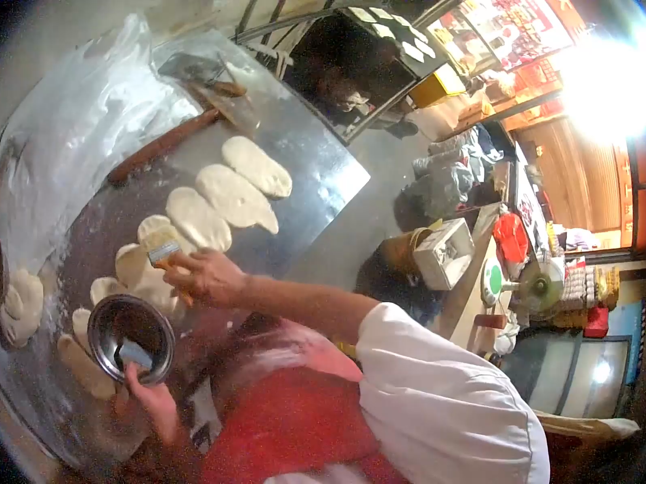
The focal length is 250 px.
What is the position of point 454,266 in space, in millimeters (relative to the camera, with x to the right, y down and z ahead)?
(763, 138, 1291)

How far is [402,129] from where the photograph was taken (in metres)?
1.723

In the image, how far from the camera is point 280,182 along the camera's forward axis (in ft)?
1.876

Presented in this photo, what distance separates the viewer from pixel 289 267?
1.941 feet

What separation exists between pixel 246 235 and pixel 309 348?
29.6 cm

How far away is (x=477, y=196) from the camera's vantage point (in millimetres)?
1612

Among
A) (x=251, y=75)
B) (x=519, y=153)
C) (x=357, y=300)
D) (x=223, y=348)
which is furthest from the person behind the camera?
(x=519, y=153)

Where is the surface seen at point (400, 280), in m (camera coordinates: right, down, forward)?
(0.467, 0.231, 1.444)

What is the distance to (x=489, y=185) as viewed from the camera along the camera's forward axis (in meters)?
1.579

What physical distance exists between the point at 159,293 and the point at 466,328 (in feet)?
3.993

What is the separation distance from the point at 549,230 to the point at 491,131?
41.72 inches

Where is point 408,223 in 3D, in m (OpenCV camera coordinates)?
(0.597, -0.128, 1.653)

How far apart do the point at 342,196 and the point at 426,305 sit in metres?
0.916

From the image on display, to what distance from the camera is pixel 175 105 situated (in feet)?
1.519

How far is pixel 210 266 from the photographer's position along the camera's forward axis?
0.354 m

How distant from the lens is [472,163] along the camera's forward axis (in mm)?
1529

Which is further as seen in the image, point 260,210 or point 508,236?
point 508,236

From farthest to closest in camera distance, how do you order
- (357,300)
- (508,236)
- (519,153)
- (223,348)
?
(519,153) → (508,236) → (223,348) → (357,300)

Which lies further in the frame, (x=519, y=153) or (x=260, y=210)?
(x=519, y=153)

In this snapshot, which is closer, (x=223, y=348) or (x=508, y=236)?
(x=223, y=348)

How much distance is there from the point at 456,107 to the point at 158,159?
287.3cm

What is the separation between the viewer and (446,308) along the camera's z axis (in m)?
1.132

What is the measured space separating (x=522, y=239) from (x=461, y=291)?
0.584m
